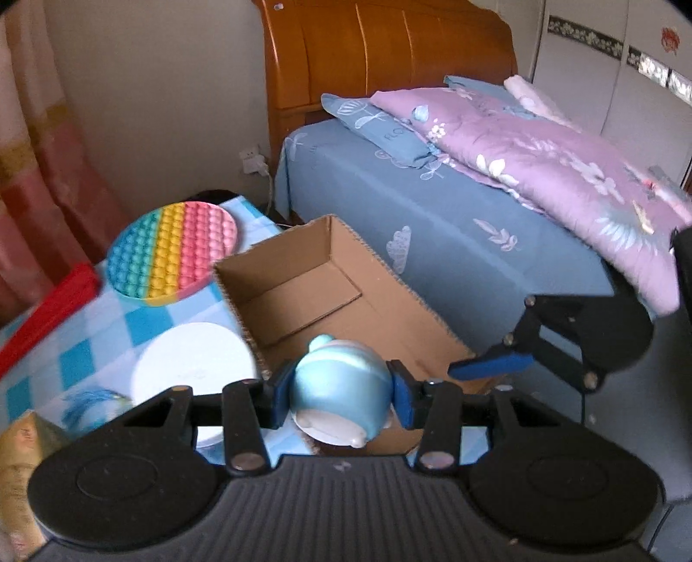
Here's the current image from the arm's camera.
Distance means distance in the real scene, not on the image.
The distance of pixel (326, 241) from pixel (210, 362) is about 0.19 m.
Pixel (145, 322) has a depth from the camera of 0.32 m.
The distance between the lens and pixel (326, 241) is 0.35 m.
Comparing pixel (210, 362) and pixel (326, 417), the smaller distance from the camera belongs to pixel (326, 417).
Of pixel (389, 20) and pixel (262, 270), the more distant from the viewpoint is pixel (389, 20).
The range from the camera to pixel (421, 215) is 0.68 m.
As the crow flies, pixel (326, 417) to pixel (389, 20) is 1.40 m.
